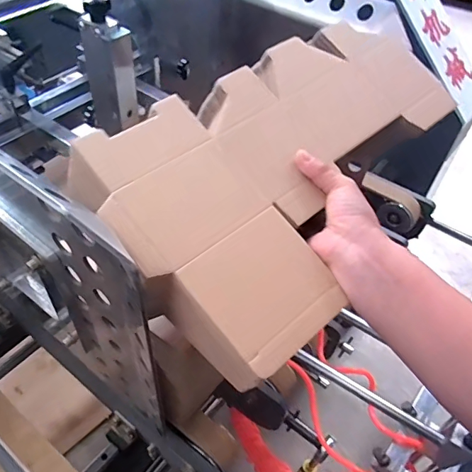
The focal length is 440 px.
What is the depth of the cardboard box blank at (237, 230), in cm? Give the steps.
Edges: (151, 310), (422, 64)
Actual size ~ 35.7 cm
Apparent size = sqrt((422 - 151)**2 + (310 - 64)**2) = 366 px
Distance = focal length * actual size / apparent size = 440 * 35.7 / 366 = 42.9 cm
